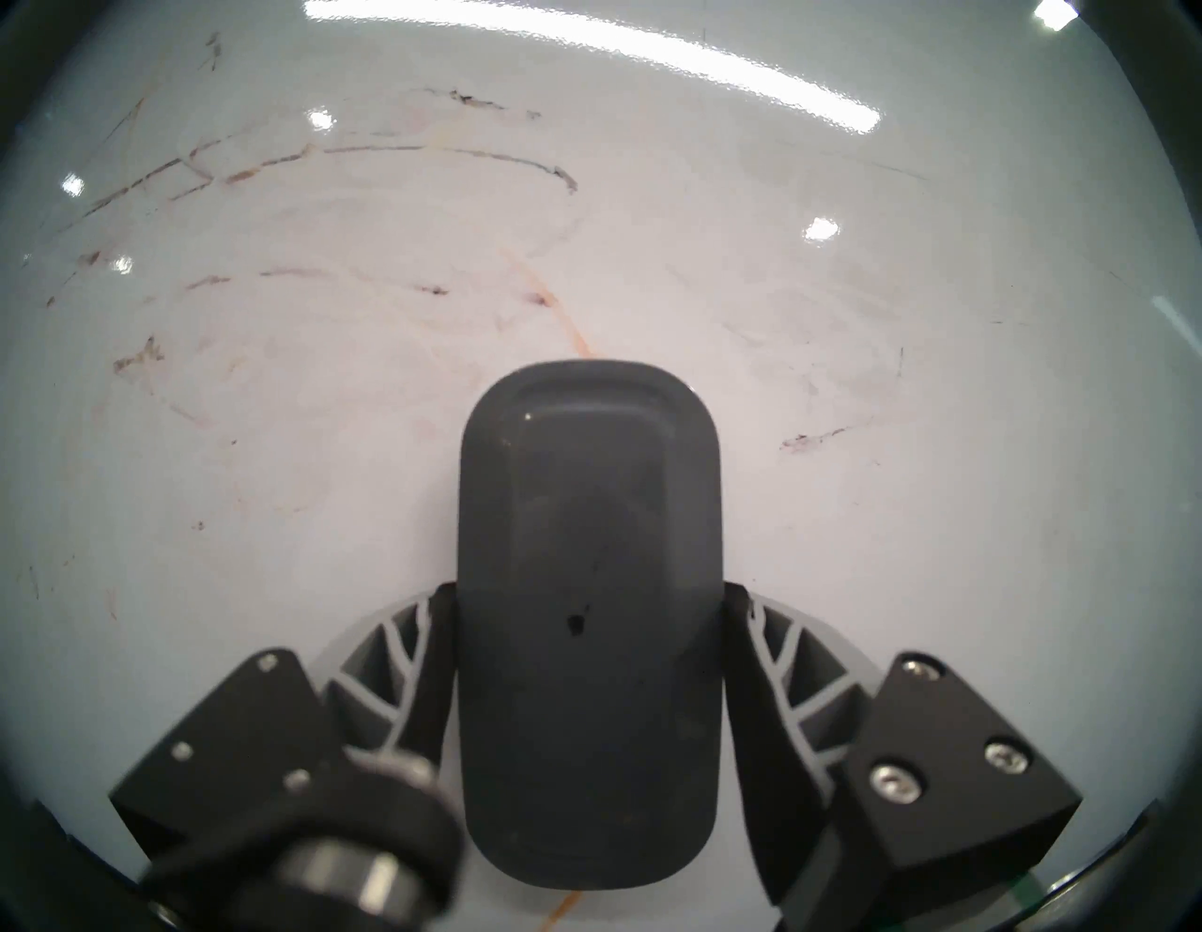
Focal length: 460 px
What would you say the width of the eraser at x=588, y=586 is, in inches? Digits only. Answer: 2.3
